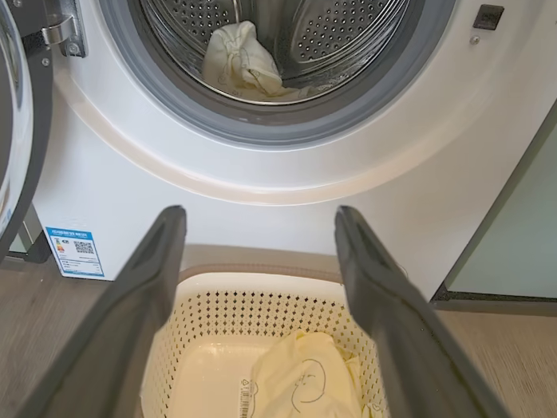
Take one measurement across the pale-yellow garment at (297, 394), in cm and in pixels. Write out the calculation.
Actual span ≈ 13.9 cm
Edges: (254, 394), (361, 394)
Apparent span = 361 - 254 = 107 px
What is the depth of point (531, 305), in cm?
66.7
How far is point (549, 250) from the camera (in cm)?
53.5
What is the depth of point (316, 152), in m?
0.472
